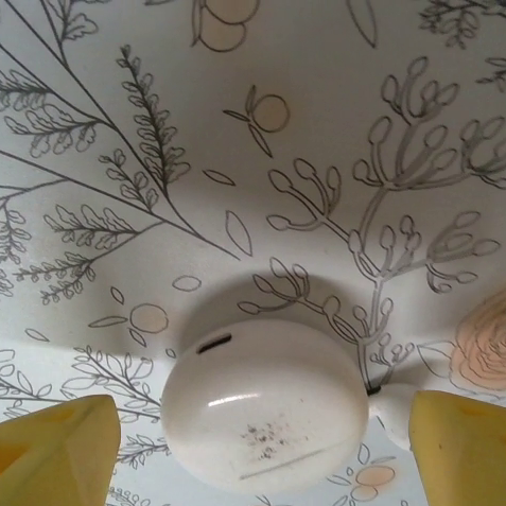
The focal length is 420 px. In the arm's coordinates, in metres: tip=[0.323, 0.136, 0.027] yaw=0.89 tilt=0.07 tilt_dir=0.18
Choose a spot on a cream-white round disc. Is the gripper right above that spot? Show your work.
Cream-white round disc: at (262, 408)
Spot straight below the gripper: (265, 412)
Offset right in the image: about 0.000 m
Offset up in the image: about 0.005 m
Image right, in the arm's axes = (cos(yaw), sin(yaw)) = (cos(0.89), sin(0.89)) = (0.629, 0.777)
Image up, in the arm's axes = (-sin(yaw), cos(yaw)) = (-0.777, 0.629)
Move = offset right * image right + offset up * image up = 0.000 * (0.629, 0.777) + 0.005 * (-0.777, 0.629) = (-0.004, 0.003) m
New position = tip + move = (0.323, 0.136) + (-0.004, 0.003) = (0.319, 0.139) m
Distance to move = sqrt((-0.004)^2 + 0.003^2) = 0.005 m
Lined up (within 0.02 m)? 0.005 < 0.02, so yes
